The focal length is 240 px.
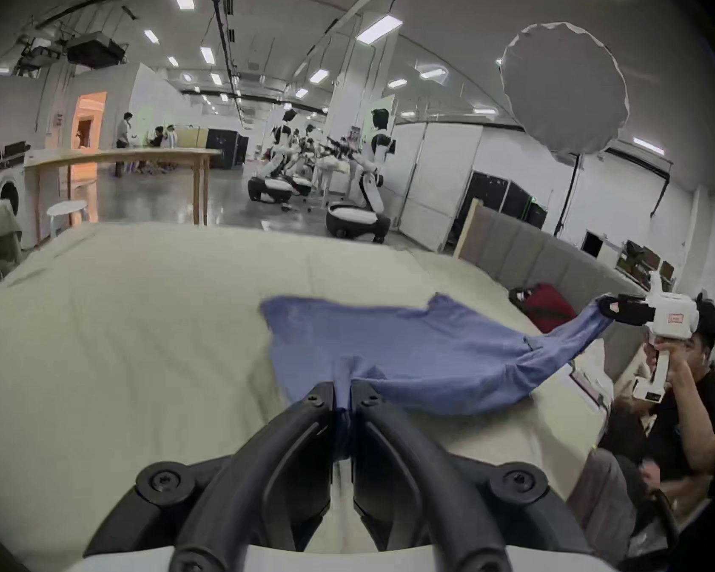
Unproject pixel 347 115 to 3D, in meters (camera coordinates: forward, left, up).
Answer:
(4.816, 0.168, 4.051)

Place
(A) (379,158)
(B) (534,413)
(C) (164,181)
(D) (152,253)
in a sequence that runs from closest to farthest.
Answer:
(B) (534,413), (D) (152,253), (A) (379,158), (C) (164,181)

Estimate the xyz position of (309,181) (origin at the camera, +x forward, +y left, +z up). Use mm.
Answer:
(4850, 1011, 2272)

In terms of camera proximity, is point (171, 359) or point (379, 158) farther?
point (379, 158)

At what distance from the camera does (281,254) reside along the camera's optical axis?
753mm

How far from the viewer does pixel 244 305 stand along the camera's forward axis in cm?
46.4

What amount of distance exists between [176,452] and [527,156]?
7.76 meters

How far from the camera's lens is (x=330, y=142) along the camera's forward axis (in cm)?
216.3

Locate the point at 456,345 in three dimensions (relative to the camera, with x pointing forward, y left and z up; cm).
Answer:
(50.7, -22.3, -13.4)

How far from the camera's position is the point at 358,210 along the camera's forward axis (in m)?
2.60

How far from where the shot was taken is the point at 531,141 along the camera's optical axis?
15.623ft

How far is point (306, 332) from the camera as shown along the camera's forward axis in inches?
17.24

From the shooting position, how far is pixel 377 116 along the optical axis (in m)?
2.20

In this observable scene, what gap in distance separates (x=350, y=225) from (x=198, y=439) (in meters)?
2.46

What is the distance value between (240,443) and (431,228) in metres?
3.18

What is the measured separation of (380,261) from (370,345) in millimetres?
537

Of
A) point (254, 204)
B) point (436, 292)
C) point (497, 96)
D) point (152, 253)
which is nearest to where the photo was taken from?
point (152, 253)

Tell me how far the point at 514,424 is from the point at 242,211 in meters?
3.33

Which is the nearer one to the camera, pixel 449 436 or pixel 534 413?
pixel 449 436

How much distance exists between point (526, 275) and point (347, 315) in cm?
94.7

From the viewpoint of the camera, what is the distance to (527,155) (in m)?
4.94

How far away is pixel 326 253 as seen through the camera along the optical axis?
33.97 inches

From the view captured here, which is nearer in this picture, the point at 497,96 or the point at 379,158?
the point at 379,158
